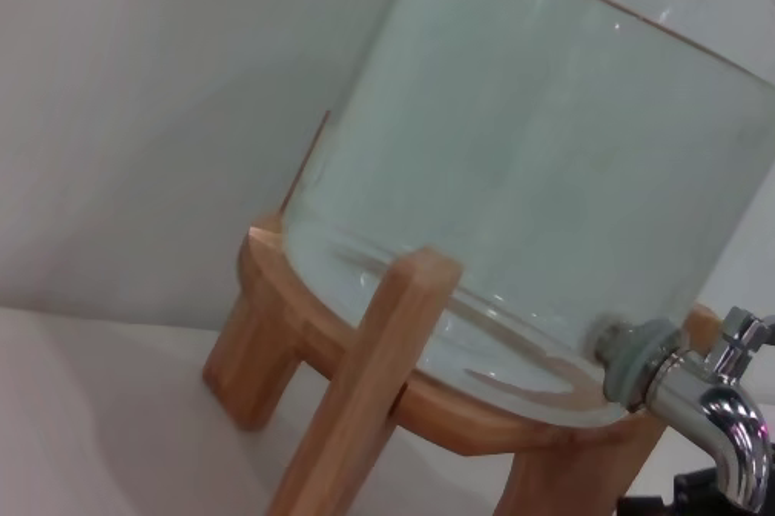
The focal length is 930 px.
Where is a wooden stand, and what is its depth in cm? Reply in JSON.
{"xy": [568, 470], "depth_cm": 35.5}
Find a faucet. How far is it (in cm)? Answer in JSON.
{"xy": [688, 389], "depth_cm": 27.5}
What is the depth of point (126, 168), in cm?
40.9
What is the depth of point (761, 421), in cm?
27.5
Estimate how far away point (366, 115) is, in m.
0.299
